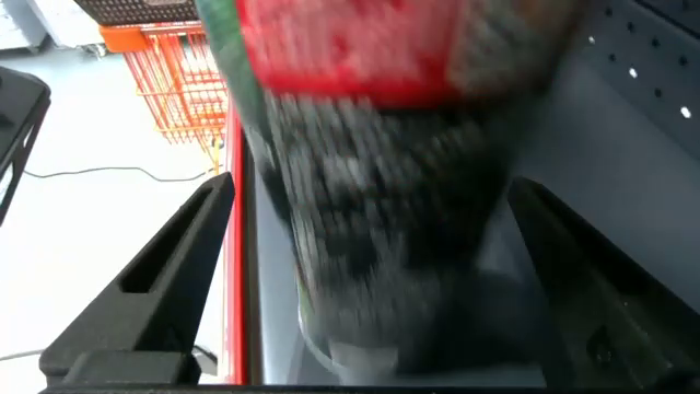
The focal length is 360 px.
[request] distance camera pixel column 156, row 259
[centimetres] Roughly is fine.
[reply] 8
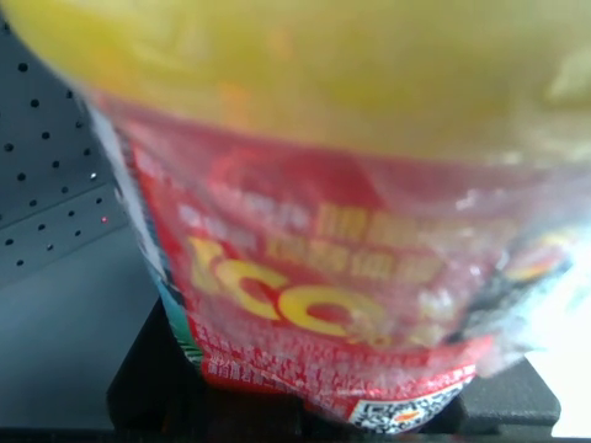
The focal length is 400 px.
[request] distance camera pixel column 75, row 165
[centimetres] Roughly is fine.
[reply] 32
